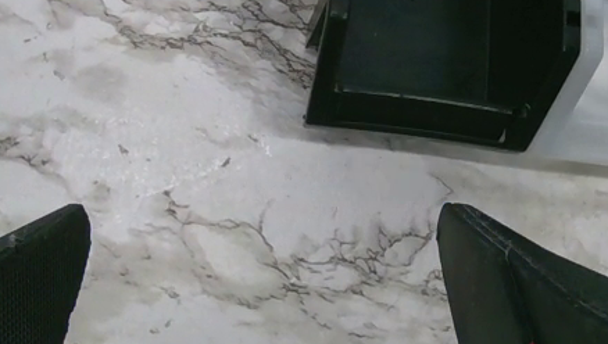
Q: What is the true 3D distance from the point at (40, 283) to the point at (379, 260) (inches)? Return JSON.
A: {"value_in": 9.3}
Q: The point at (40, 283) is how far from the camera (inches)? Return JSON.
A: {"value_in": 4.7}
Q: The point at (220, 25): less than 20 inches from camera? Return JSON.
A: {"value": true}
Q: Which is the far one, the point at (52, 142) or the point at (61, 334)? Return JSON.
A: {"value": "point at (52, 142)"}
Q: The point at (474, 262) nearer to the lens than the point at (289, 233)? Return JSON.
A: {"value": true}
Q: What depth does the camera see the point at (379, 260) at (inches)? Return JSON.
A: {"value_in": 13.1}
